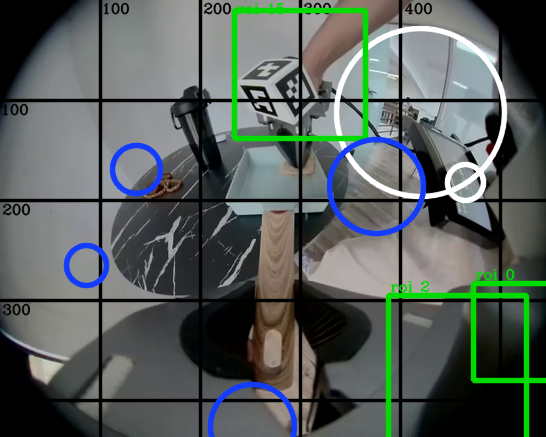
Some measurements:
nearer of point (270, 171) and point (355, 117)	Point (270, 171)
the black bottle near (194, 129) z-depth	9.7 inches
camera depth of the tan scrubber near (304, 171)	10.4 inches
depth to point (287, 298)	3.7 inches
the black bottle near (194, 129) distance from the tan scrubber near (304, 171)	11.1 inches
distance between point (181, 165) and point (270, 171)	14.4 inches
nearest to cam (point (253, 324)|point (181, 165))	Point (253, 324)
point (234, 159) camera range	14.3 inches
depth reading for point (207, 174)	12.7 inches
